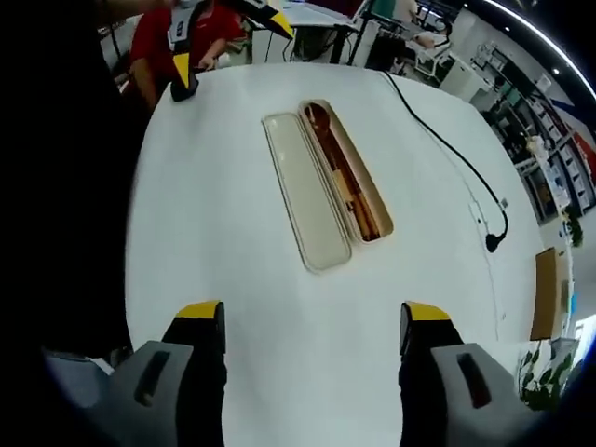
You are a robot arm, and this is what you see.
Distance from camera to the open cutlery case @ x=326, y=186: does it exceed 40 cm?
Answer:
no
Pick the nearer of the surface at x=236, y=64 and the surface at x=265, y=78. Use a full sentence.
Answer:
Looking at the surface at x=236, y=64 and the surface at x=265, y=78, what sits nearer the lens is the surface at x=265, y=78.
Along the viewing direction, how far away is the surface at x=343, y=175? Roughly is fine. Use a full sentence.
Answer:
From the viewpoint of this photo, the surface at x=343, y=175 is 24 cm away.
I want to know how far the surface at x=332, y=210 is from the open cutlery case @ x=326, y=186. Roughly is fine. Use a full sentence.
Answer:
In the real scene, the surface at x=332, y=210 and the open cutlery case @ x=326, y=186 are separated by 3 cm, point to point.
Guess how far the surface at x=332, y=210 is from the lens. Roughly is fine. Use a full sentence.
Answer:
The surface at x=332, y=210 is at a depth of 23 cm.
How far is the surface at x=262, y=189 from me, looking through this camera? Roughly is fine. Use a full sentence.
Answer:
From where the picture was taken, the surface at x=262, y=189 is about 23 cm away.
